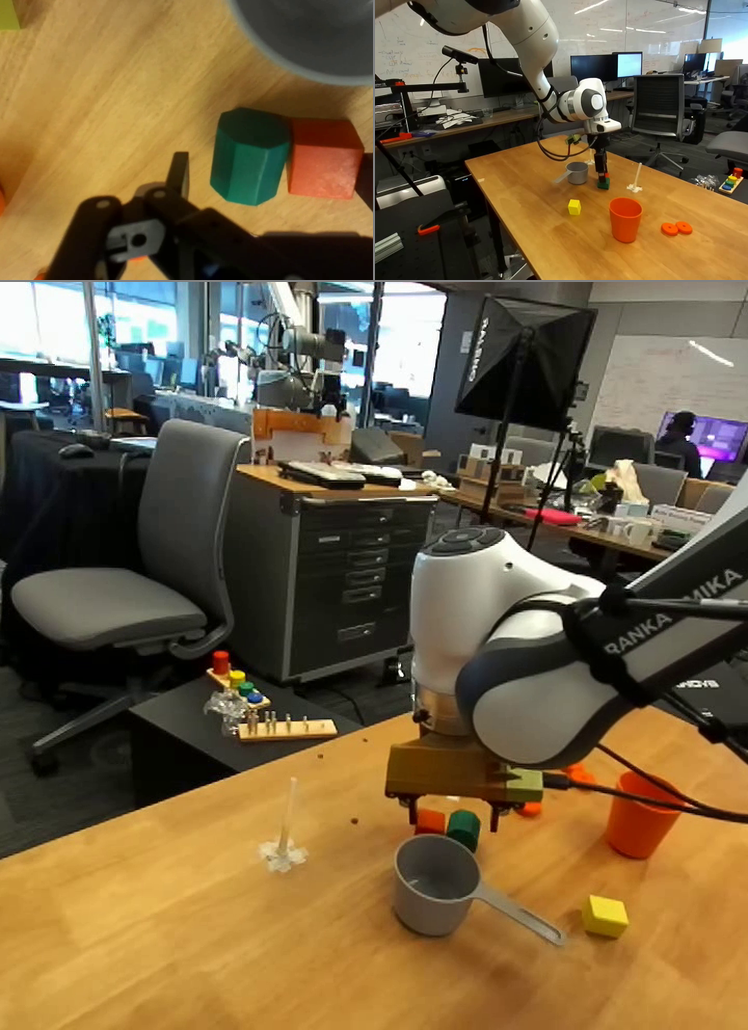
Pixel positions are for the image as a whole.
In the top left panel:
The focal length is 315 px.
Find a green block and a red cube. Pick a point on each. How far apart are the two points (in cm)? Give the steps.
Green block: pixel (251, 160), depth: about 14.9 cm
Red cube: pixel (323, 164), depth: about 15.2 cm
Gap across the image: about 3.5 cm
Depth gap = 15.2 - 14.9 = 0.3 cm
Total distance = sqrt(gap across the image^2 + depth gap^2) = sqrt(3.5^2 + 0.3^2) = 3.5 cm
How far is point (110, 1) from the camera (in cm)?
16.2
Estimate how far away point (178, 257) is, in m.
0.098
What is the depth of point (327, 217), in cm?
20.7
